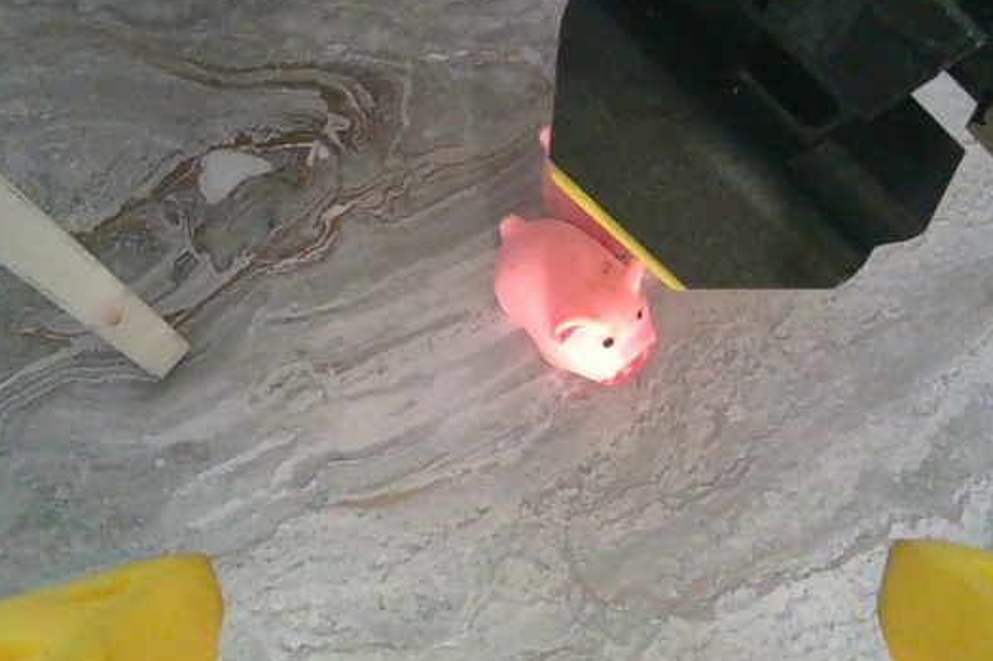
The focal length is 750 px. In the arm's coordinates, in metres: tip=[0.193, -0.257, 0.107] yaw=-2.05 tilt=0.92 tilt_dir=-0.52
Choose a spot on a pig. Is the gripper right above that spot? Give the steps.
Pig: pixel (569, 292)
Spot straight below the gripper: (526, 635)
Gap right in the image ≈ 0.009 m
Gap up in the image ≈ 0.077 m
Image right, in the arm's axes = (cos(yaw), sin(yaw)) = (cos(-2.05), sin(-2.05)) = (-0.461, -0.887)
Image up, in the arm's axes = (-sin(yaw), cos(yaw)) = (0.887, -0.461)
Move = gap right · image right + gap up · image up = 0.009 · (-0.461, -0.887) + 0.077 · (0.887, -0.461) = (0.064, -0.043) m
Target = tip + move = (0.193, -0.257) + (0.064, -0.043) = (0.257, -0.300) m
Length of the move = √(0.064² + (-0.043)²) = 0.077 m
Lined up (within 0.02 m)? 0.077 ≥ 0.02, so no
